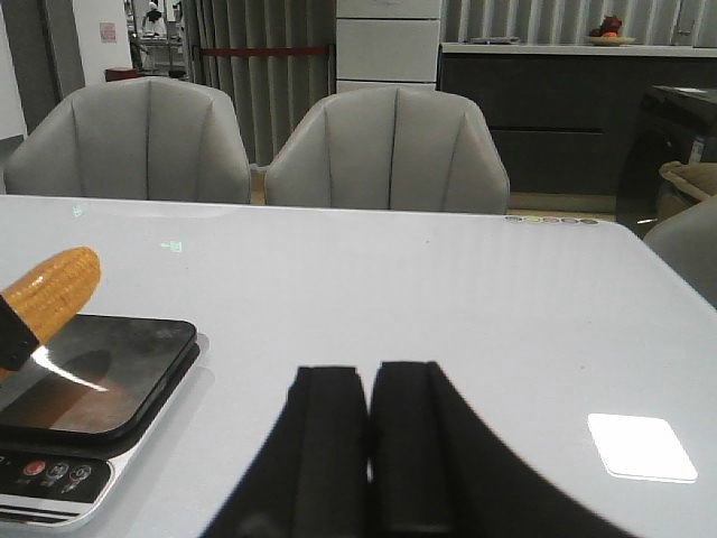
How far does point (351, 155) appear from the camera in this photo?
1158 millimetres

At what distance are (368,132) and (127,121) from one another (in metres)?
0.516

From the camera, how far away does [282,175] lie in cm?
109.4

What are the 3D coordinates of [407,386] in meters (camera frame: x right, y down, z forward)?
(0.011, 0.027, 0.116)

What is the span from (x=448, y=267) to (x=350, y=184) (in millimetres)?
528

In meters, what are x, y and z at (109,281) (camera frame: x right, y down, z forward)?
(-0.277, 0.029, 0.626)

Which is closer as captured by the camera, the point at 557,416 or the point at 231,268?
the point at 557,416

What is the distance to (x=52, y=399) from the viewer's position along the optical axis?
368mm

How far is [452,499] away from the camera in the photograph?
0.270 feet

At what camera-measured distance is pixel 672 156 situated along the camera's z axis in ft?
5.749

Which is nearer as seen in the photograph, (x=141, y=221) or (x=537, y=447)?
(x=537, y=447)

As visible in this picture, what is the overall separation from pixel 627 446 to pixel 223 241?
53.9cm

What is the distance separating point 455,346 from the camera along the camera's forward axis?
0.506m

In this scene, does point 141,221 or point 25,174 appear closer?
point 141,221

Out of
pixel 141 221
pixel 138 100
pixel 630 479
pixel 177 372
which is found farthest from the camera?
pixel 138 100

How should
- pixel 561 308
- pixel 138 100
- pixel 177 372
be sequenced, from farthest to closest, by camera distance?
pixel 138 100 → pixel 561 308 → pixel 177 372

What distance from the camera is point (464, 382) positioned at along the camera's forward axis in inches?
17.95

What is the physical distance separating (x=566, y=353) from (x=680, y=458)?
0.444 ft

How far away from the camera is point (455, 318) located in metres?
0.555

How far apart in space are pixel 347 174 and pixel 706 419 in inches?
33.39

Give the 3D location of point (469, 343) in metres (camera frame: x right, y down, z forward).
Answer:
(0.106, 0.081, 0.512)

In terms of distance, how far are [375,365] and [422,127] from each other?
2.492 feet

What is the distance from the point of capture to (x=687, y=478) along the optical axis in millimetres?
361
